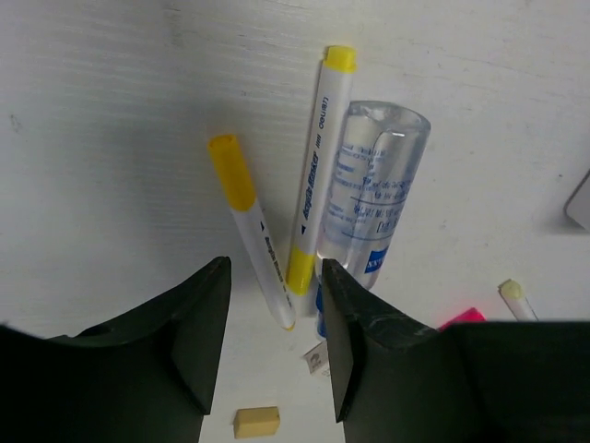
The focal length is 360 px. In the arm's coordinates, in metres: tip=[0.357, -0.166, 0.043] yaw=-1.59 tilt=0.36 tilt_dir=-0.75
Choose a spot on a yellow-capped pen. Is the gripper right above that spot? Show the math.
Yellow-capped pen: at (230, 166)
Spot straight below the gripper: (264, 232)
Offset right in the picture ≈ -0.012 m
Offset up in the picture ≈ 0.034 m
Picture right, in the arm's axes = (cos(yaw), sin(yaw)) = (cos(-1.59), sin(-1.59)) = (-0.019, -1.000)
Picture up, in the arm's axes = (-sin(yaw), cos(yaw)) = (1.000, -0.019)
Move = offset right × picture right + offset up × picture up = -0.012 × (-0.019, -1.000) + 0.034 × (1.000, -0.019) = (0.034, 0.011) m
Goal = tip + move = (0.357, -0.166) + (0.034, 0.011) = (0.391, -0.155) m
Distance to move = √(0.034² + 0.011²) = 0.036 m
Lined up (within 0.02 m)? 0.036 ≥ 0.02, so no
